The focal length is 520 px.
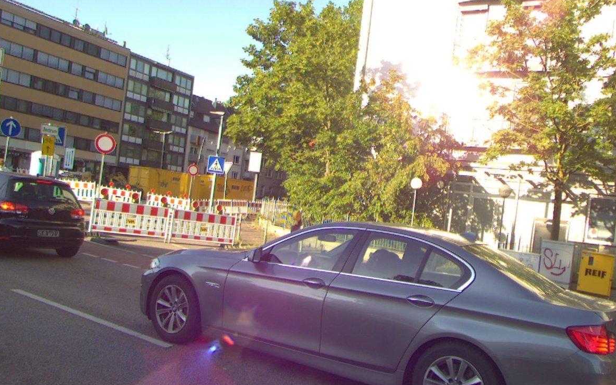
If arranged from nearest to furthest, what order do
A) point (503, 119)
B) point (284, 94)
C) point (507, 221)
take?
point (503, 119), point (507, 221), point (284, 94)

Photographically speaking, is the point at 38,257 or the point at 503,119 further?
the point at 503,119

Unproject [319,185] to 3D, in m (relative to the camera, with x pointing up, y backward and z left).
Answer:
(0.21, -18.71, -0.46)

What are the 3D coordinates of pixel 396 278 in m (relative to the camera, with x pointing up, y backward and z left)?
(-0.73, -4.50, -0.79)

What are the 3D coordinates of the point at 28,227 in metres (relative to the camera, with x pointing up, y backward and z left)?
(-0.60, -9.34, 4.82)

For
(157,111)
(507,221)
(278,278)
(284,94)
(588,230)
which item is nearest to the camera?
(278,278)

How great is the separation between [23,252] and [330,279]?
847 cm

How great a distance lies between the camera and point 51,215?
963 centimetres

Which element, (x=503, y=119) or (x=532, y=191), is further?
(x=532, y=191)

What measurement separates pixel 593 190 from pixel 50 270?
1656 centimetres

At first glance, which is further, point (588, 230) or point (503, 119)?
point (588, 230)

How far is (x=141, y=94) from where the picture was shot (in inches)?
2879

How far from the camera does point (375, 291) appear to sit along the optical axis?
13.6 ft

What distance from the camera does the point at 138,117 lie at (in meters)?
73.1

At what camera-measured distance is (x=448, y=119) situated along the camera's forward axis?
66.7ft

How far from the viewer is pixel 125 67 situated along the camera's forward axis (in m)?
70.7

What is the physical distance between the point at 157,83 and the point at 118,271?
225 feet

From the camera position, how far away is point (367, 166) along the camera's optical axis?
18843mm

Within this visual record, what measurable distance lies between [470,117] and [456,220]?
5.61 metres

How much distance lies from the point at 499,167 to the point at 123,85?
61.4m

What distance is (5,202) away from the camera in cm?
927

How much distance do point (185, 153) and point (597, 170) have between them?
7171cm

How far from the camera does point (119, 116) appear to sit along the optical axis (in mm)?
70349
